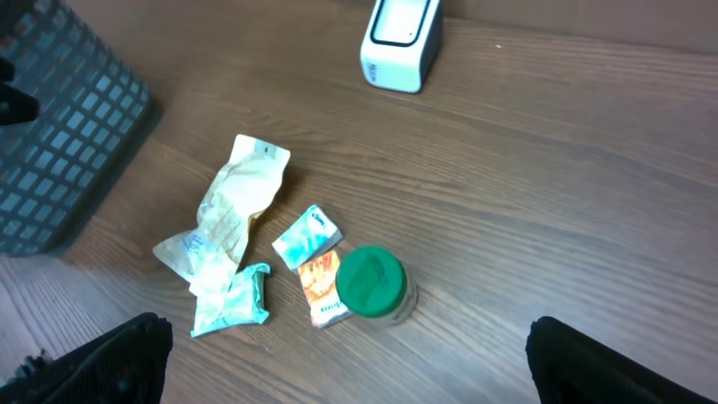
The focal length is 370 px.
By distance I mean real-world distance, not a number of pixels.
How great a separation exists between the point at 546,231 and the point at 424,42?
27.5 cm

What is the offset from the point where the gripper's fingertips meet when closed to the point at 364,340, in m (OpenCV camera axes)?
(0.009, 0.121, 0.309)

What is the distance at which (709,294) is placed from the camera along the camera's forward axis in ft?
1.062

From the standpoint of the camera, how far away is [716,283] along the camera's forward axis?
12.80 inches

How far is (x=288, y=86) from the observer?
0.611 m

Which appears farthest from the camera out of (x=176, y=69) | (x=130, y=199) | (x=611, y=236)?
(x=176, y=69)

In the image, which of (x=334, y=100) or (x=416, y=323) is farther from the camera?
(x=334, y=100)

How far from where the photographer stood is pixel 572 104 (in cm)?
43.7

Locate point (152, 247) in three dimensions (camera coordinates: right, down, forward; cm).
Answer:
(-31.7, 7.3, 56.2)

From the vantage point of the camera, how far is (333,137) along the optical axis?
1.755ft

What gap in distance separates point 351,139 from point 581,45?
32.4 cm

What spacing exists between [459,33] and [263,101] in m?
0.332

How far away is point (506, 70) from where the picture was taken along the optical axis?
1.599 feet

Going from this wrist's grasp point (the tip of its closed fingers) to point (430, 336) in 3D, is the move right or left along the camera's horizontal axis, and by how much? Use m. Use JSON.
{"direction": "right", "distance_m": 0.079}

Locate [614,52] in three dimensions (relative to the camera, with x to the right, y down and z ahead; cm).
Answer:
(32.2, -18.5, 44.9)

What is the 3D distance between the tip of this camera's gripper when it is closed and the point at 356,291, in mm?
251

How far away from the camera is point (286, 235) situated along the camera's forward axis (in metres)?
0.458

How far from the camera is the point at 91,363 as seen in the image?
0.067 metres

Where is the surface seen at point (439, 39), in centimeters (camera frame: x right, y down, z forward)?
(12.1, -23.2, 52.4)

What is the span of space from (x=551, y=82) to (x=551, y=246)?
0.712 ft

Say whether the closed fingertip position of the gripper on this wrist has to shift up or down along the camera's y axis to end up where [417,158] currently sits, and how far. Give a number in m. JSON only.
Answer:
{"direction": "up", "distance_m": 0.089}

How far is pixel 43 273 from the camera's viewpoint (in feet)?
2.037

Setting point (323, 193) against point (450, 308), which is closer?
point (450, 308)

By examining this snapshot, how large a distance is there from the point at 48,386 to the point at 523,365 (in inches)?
14.88

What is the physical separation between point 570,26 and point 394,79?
0.236m

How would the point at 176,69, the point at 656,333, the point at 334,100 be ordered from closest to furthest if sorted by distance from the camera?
the point at 656,333 → the point at 334,100 → the point at 176,69

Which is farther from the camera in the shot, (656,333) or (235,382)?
(235,382)
